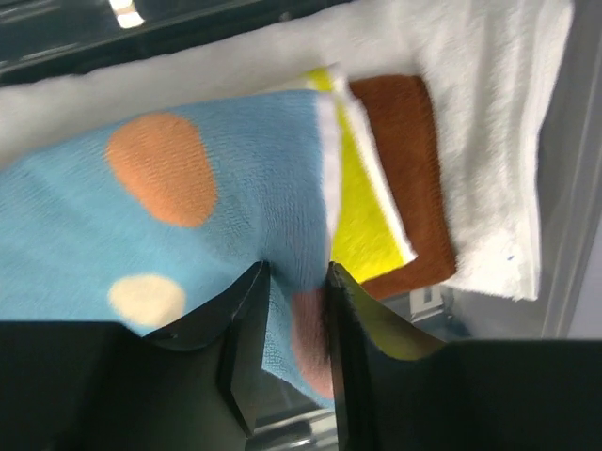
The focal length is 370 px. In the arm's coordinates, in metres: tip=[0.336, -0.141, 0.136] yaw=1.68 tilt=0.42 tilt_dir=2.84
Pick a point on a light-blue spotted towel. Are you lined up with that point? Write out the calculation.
Light-blue spotted towel: pixel (188, 225)
Spot straight below the gripper: (295, 269)
Offset right in the picture ~ -0.043 m
Offset up in the picture ~ 0.011 m
Picture right, in the arm's axes = (cos(yaw), sin(yaw)) = (cos(1.68), sin(1.68)) = (-0.109, 0.994)
Picture up, in the arm's axes = (-sin(yaw), cos(yaw)) = (-0.994, -0.109)
Move = offset right * picture right + offset up * picture up = -0.043 * (-0.109, 0.994) + 0.011 * (-0.994, -0.109) = (-0.006, -0.044) m
Goal = tip + move = (0.336, -0.141) + (-0.006, -0.044) = (0.330, -0.185) m
Distance to move = sqrt((-0.006)**2 + (-0.044)**2) = 0.044 m
Lined up (within 0.02 m)? 0.044 >= 0.02, so no
